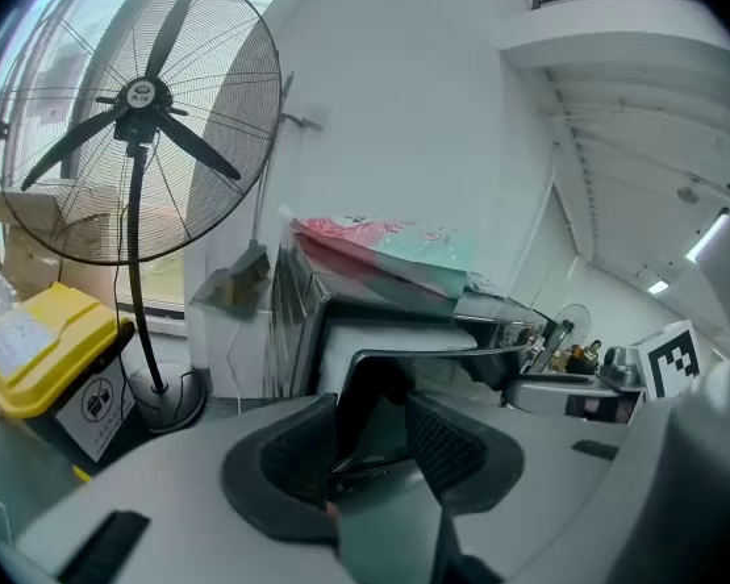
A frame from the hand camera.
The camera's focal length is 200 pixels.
**Which has the larger distance to the camera, pixel (316,201) or pixel (265,133)? Answer in a sentence.**
Between pixel (316,201) and pixel (265,133), the one lying at greater depth is pixel (316,201).

**Which has the larger distance to the camera, pixel (532,238) or pixel (187,388)? Answer in a sentence.**
Between pixel (532,238) and pixel (187,388), the one lying at greater depth is pixel (532,238).

**Which has the larger distance to the camera, pixel (192,203) or pixel (340,182)? Answer in a sentence.**
Between pixel (192,203) and pixel (340,182), the one lying at greater depth is pixel (340,182).

**Find the depth of pixel (388,134). Answer in a sentence.**
The z-distance from the camera to pixel (388,134) is 72 cm.

